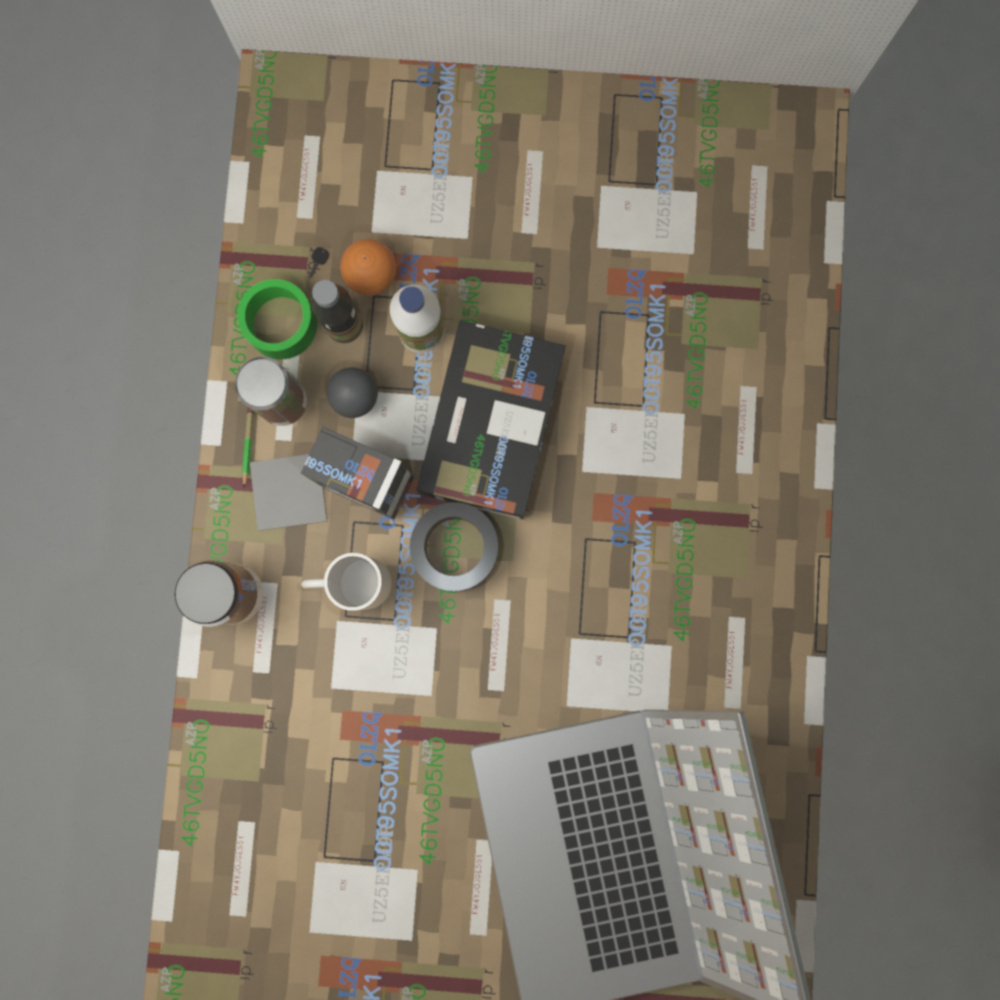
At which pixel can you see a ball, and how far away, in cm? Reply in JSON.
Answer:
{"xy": [352, 392], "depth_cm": 130.1}

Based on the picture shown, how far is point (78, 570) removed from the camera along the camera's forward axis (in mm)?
2233

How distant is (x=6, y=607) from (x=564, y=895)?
151.3cm

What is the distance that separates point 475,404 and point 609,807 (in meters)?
0.540

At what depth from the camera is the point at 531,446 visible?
1301mm

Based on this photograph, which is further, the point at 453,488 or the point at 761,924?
the point at 453,488

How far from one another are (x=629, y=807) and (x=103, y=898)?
4.596ft

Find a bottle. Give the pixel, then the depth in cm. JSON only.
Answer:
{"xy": [417, 318], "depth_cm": 125.3}

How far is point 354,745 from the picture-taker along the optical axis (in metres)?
1.321

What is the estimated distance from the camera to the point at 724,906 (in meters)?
1.203

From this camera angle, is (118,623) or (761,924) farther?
(118,623)

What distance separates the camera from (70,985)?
2.146m

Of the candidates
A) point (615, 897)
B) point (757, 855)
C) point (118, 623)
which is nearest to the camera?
point (757, 855)

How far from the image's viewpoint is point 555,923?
1.285 m

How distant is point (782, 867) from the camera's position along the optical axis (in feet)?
4.268

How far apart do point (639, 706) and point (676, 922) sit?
0.270 meters

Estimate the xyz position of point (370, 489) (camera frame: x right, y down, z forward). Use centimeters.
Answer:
(-15.1, -1.2, 119.0)

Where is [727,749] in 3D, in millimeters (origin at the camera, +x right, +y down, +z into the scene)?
(256, 281, 1151)

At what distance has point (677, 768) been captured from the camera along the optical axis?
125.1 cm
